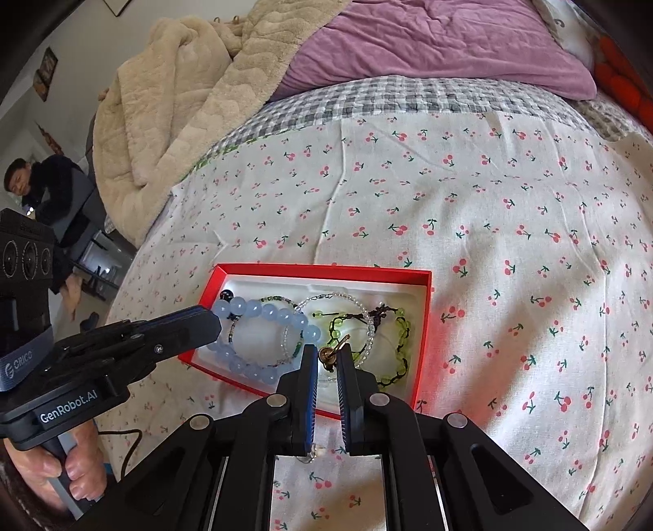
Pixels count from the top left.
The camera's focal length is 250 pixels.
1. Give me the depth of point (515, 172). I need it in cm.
~20.1 cm
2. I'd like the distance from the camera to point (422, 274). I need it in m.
~0.142 m
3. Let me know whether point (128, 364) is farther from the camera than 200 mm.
no
